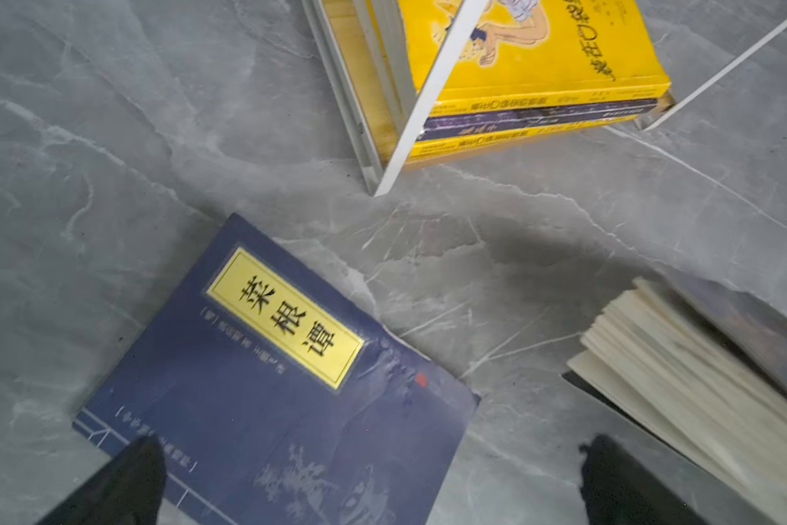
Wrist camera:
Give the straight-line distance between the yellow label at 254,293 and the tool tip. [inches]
about 6.8 in

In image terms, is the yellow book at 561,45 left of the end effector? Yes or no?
no

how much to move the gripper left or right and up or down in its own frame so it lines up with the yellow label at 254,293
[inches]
left 2.7 in, then down 2.4 in

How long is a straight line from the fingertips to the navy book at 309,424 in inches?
about 6.3 in

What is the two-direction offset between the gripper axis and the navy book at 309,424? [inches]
left 1.4 in, then down 4.6 in

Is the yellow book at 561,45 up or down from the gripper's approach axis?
up

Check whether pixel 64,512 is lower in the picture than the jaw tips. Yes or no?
yes

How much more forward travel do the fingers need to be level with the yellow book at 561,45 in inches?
about 10.3 in

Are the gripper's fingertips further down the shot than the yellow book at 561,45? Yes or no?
yes

